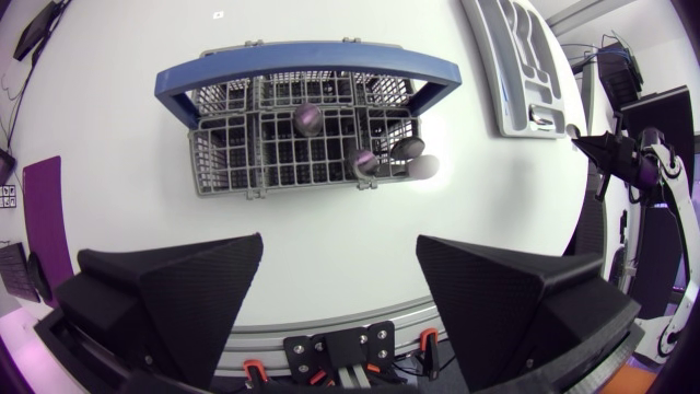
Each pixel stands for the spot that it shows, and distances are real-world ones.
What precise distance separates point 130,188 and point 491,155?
2.031 ft

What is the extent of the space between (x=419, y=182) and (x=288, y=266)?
0.755 feet

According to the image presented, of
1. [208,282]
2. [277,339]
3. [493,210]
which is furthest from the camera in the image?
[493,210]

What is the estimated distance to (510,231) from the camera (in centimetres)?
40.3

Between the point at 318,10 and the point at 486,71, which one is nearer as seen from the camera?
the point at 318,10

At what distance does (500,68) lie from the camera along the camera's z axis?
41.1 centimetres

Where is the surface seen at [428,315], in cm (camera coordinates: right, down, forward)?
(13.8, 21.4, 32.8)

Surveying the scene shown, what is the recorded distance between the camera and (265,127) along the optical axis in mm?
218

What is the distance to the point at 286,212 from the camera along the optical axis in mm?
329

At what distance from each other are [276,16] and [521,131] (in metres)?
0.49

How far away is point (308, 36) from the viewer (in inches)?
13.48

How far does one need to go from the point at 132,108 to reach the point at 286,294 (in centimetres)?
38.3

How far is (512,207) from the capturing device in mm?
405

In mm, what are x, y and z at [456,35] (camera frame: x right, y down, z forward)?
(234, -286, 396)

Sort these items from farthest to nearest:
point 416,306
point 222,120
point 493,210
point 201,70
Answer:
1. point 493,210
2. point 416,306
3. point 222,120
4. point 201,70

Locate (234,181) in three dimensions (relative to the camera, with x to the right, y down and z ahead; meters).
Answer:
(-0.096, 0.002, 0.212)

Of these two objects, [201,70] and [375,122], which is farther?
[375,122]

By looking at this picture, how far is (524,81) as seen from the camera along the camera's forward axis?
0.37m

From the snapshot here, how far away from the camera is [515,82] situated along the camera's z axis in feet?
1.28

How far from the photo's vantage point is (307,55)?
120 mm

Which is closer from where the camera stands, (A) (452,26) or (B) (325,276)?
(B) (325,276)

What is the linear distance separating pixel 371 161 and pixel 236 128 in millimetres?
123

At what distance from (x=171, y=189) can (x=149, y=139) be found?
0.09 m
